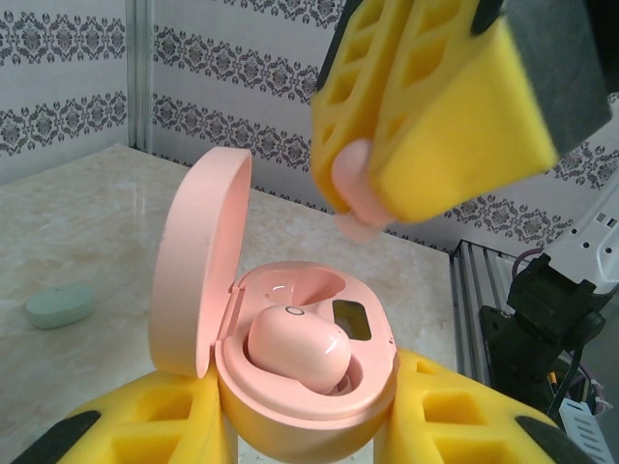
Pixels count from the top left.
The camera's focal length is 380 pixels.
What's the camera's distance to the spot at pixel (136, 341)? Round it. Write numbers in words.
thirty-nine centimetres
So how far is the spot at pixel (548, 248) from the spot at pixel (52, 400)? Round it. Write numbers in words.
fifty centimetres
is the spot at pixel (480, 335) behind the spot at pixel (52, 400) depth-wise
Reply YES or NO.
YES
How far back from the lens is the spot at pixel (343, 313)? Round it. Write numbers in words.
nine centimetres
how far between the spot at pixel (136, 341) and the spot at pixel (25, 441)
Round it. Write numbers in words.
twelve centimetres
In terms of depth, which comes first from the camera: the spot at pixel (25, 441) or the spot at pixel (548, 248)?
the spot at pixel (25, 441)
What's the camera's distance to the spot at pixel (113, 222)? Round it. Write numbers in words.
fifty-six centimetres
